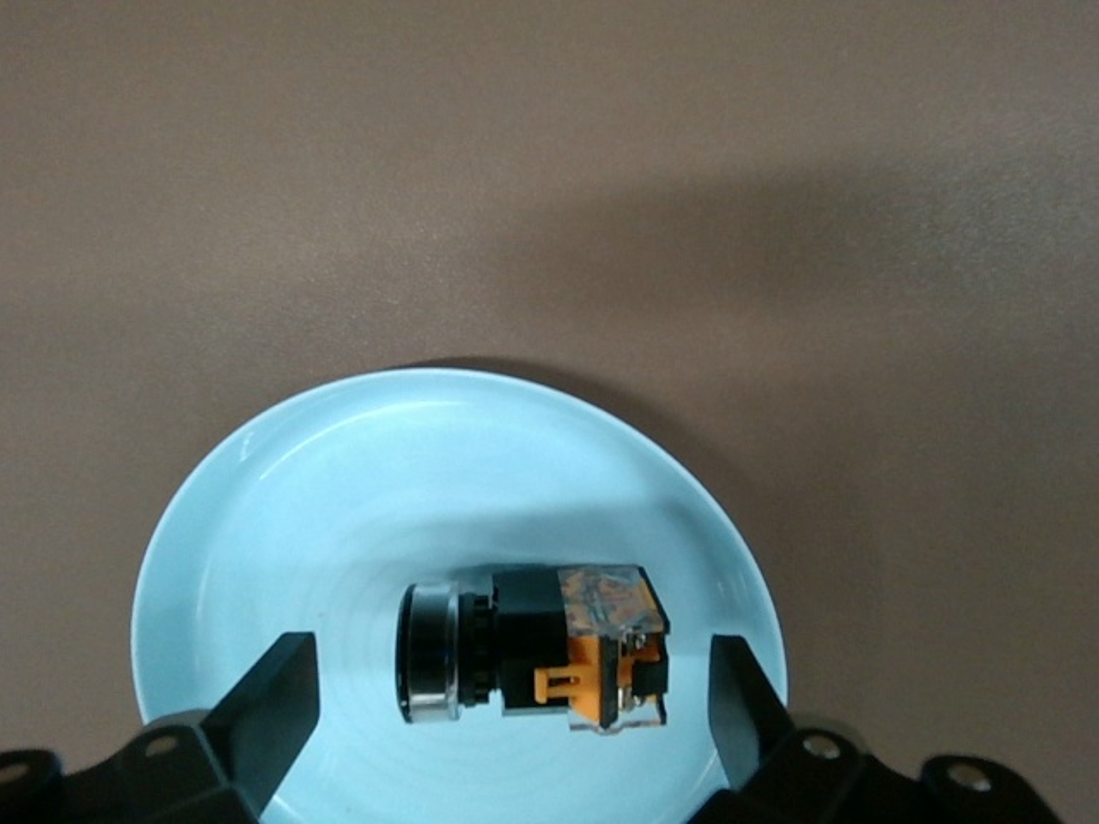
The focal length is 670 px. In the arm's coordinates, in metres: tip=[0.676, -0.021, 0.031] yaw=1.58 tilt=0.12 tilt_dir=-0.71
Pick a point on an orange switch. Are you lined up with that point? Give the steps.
Orange switch: at (538, 661)
Going straight down, the gripper lands at: (513, 670)
Error right in the picture ≈ 0.006 m
Error up in the picture ≈ 0.005 m
Picture right, in the arm's axes = (cos(yaw), sin(yaw)) = (cos(1.58), sin(1.58)) = (-0.009, 1.000)
Picture up, in the arm's axes = (-sin(yaw), cos(yaw)) = (-1.000, -0.009)
Move = error right × picture right + error up × picture up = 0.006 × (-0.009, 1.000) + 0.005 × (-1.000, -0.009) = (-0.005, 0.006) m
Goal = tip + move = (0.676, -0.021) + (-0.005, 0.006) = (0.671, -0.015) m
Length of the move = √((-0.005)² + 0.006²) = 0.008 m
Lined up (within 0.02 m)? 0.008 < 0.02, so yes
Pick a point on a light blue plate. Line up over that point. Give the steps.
Light blue plate: at (260, 498)
Going straight down, the gripper lands at: (513, 670)
Error right in the picture ≈ -0.075 m
Error up in the picture ≈ 0.037 m
Picture right, in the arm's axes = (cos(yaw), sin(yaw)) = (cos(1.58), sin(1.58)) = (-0.009, 1.000)
Picture up, in the arm's axes = (-sin(yaw), cos(yaw)) = (-1.000, -0.009)
Move = error right × picture right + error up × picture up = -0.075 × (-0.009, 1.000) + 0.037 × (-1.000, -0.009) = (-0.036, -0.075) m
Goal = tip + move = (0.676, -0.021) + (-0.036, -0.075) = (0.640, -0.096) m
Length of the move = √((-0.036)² + (-0.075)²) = 0.083 m
Lined up before the move (within 0.02 m)? 0.083 ≥ 0.02, so no
